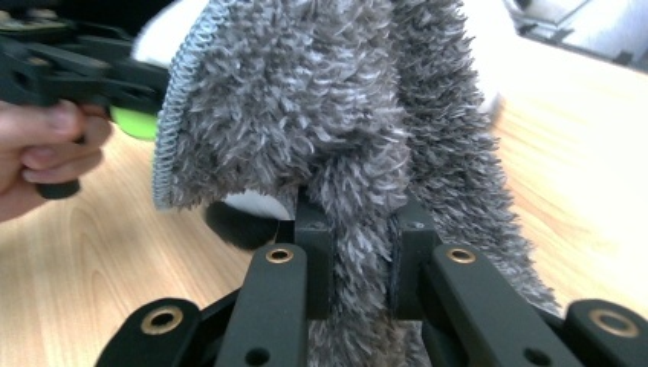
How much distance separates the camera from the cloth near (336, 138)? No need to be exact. The cloth near (336, 138) sits about 8 centimetres away.
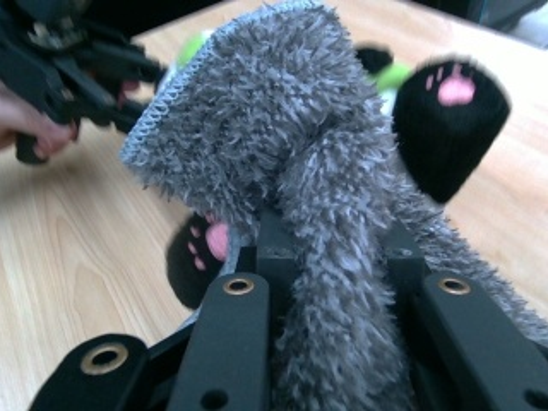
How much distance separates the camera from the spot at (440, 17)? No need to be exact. The spot at (440, 17) sits about 44 centimetres away.
